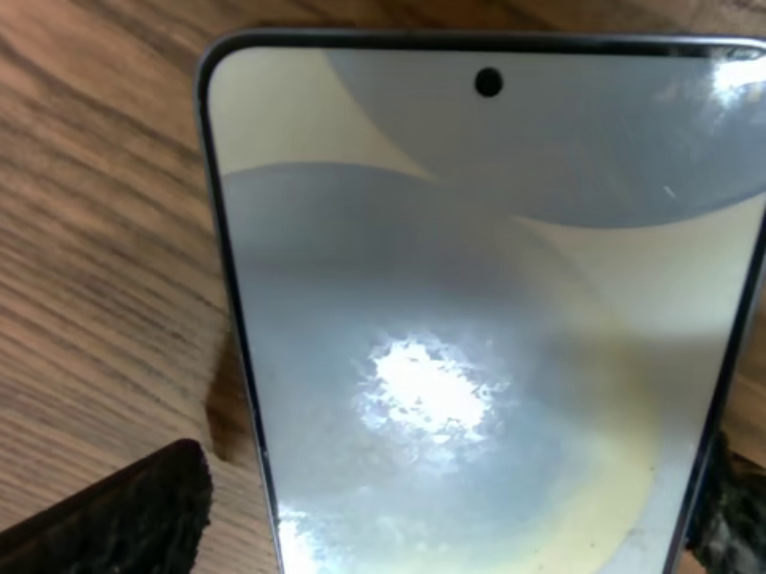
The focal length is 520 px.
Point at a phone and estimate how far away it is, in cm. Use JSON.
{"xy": [500, 193], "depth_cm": 7.2}
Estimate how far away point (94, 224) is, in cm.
8.4
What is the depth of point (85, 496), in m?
0.07
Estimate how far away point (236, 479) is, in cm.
10.5
